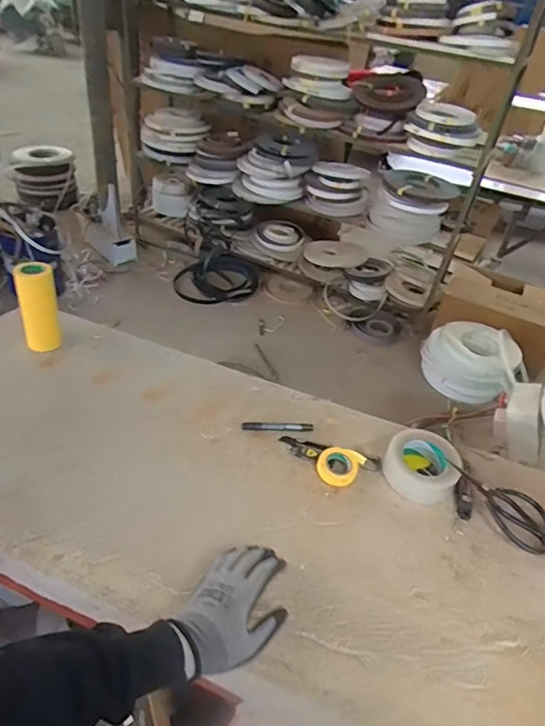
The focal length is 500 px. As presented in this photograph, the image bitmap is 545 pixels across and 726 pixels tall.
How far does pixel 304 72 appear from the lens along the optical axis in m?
2.367

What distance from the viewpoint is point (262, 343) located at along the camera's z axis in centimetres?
261.0

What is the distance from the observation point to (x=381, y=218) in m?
2.729

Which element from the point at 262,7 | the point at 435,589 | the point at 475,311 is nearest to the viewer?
the point at 435,589

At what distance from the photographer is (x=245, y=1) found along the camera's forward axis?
224.5 cm

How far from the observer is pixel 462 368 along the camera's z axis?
7.906 ft

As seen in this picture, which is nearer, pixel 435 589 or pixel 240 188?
pixel 435 589

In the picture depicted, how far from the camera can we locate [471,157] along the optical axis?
2299mm

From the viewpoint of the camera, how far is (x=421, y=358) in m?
2.638

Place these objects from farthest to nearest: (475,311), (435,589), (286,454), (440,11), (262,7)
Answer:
1. (475,311)
2. (262,7)
3. (440,11)
4. (286,454)
5. (435,589)

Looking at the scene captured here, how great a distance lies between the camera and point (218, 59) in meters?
2.454

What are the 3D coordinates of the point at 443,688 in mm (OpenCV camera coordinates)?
(205, 392, 603)

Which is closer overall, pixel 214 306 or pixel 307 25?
pixel 307 25

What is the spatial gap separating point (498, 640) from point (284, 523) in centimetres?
31.9

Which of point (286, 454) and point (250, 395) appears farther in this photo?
point (250, 395)

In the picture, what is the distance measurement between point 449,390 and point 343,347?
2.056ft

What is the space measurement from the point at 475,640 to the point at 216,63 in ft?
8.695

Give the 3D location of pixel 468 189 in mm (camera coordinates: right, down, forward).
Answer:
(956, -848, 2442)

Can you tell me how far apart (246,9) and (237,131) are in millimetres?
544

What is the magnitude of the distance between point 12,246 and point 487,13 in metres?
2.345

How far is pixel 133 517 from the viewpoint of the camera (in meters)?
0.742

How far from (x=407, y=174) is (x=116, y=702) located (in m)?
2.582

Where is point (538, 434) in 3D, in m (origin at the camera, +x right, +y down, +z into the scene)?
(0.577, 0.154, 1.085)
